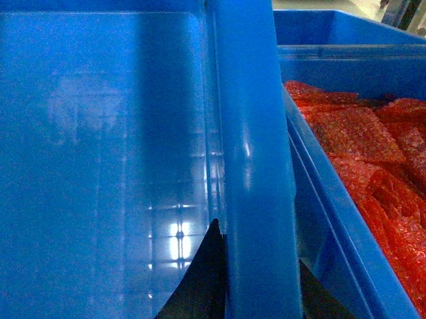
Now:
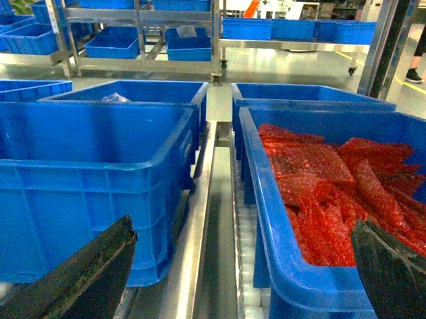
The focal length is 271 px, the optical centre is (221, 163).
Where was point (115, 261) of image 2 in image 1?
on the gripper
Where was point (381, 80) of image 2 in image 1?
[416, 5]
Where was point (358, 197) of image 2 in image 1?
[407, 179]
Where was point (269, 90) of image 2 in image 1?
[275, 18]
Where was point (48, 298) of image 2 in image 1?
on the gripper
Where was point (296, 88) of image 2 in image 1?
[306, 15]
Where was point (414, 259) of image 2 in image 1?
on the gripper
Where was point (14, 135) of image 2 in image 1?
out of view
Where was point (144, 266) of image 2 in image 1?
hidden
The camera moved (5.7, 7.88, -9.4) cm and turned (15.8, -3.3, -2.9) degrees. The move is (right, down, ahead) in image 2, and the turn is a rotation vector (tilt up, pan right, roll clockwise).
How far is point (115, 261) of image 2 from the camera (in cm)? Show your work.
Match in image 1: it moves with the camera, so can't triangulate
Estimated depth ~ 8.4 cm
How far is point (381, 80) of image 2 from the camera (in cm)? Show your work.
Match in image 1: (416, 5)
Lens distortion: small
With the camera's turn undone = (416, 5) rotated by (-15.8, 3.3, 2.9) degrees = (423, 98)
Shift in x = 423 - 381 = 42 px
Pixels from centre = 423 - 221 = 202 px
Depth = (focal length * move right - pixels from centre * move ahead) / shift = (271 * 5.7 - 202 * (-9.4)) / 42 = (1544.7 - (-1898.8)) / 42 = 3443.5 / 42 = 82.0 cm
